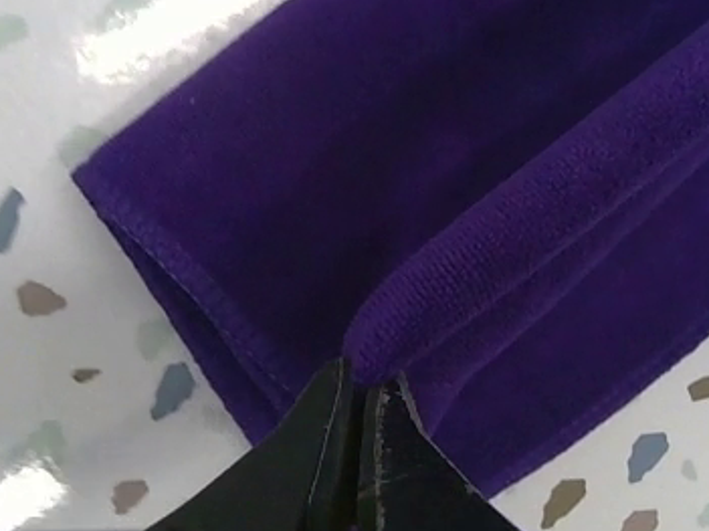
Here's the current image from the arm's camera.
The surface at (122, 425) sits 20 cm from the camera.
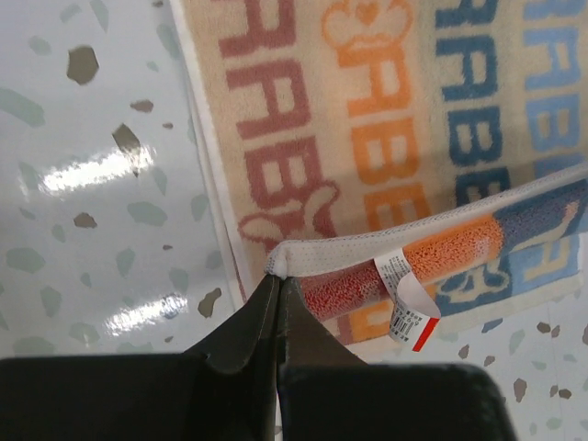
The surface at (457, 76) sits 22 cm from the camera.
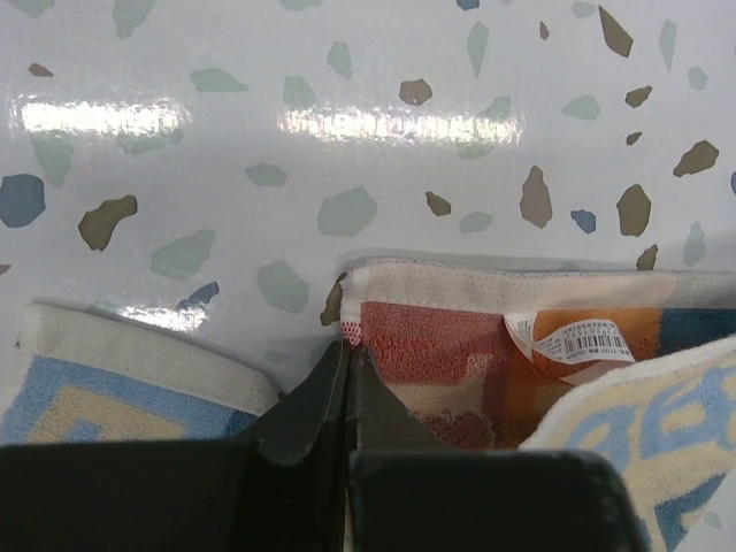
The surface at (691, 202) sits 17 cm from the camera.
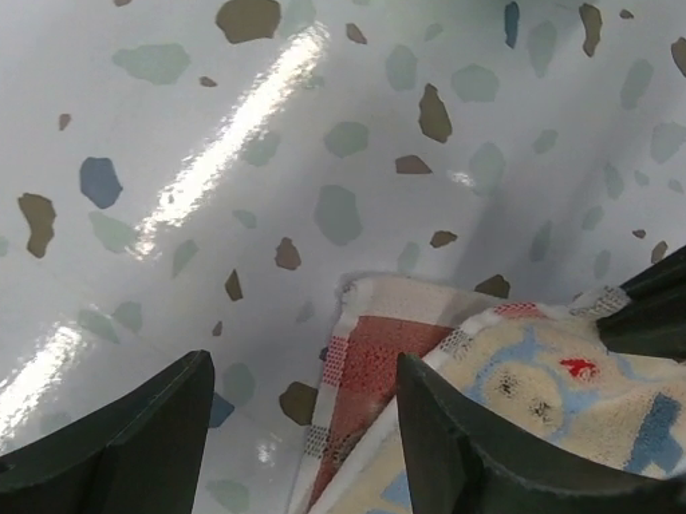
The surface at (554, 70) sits 20 cm from the camera.
